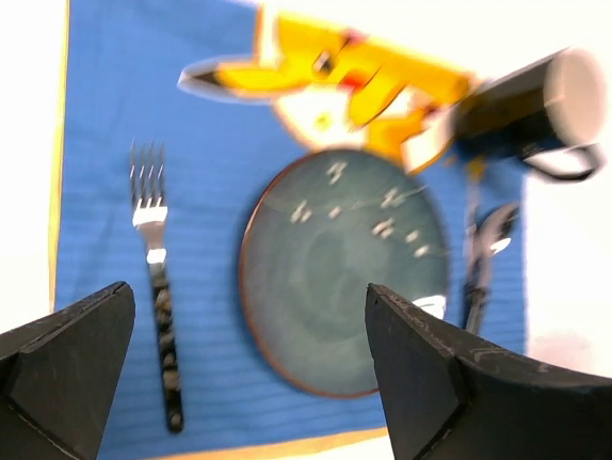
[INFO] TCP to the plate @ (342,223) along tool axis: 17 centimeters
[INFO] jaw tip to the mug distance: 33 centimeters
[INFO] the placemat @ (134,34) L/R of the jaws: Left
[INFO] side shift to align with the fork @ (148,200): Left by 8 centimeters
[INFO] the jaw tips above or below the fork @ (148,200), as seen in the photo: Below
